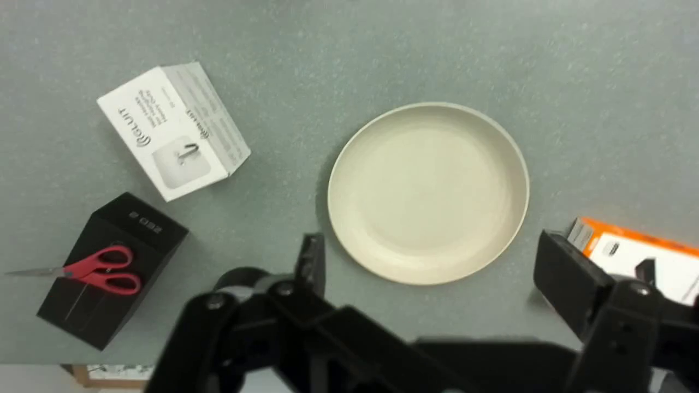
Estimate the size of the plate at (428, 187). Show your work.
True size: about 25.8 cm
Edges: (328, 193), (528, 193)
Apparent size = 528 - 328 = 200 px
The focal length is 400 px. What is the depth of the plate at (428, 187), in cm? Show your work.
Distance from the camera = focal length * true size / apparent size = 400 * 25.8 / 200 = 51.6 cm
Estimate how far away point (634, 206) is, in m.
0.538
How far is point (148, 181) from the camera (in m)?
0.556
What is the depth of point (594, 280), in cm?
12.4
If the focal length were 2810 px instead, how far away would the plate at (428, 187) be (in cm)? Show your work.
Distance from the camera = focal length * true size / apparent size = 2810 * 25.8 / 200 = 362.5 cm
